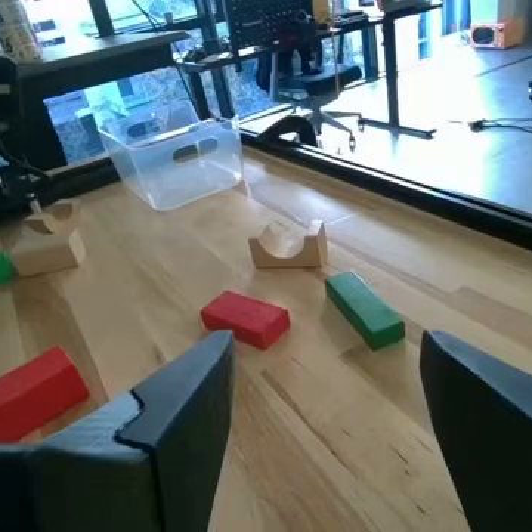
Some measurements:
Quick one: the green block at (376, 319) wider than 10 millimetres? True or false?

True.

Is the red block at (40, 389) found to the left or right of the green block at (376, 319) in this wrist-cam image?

Left.

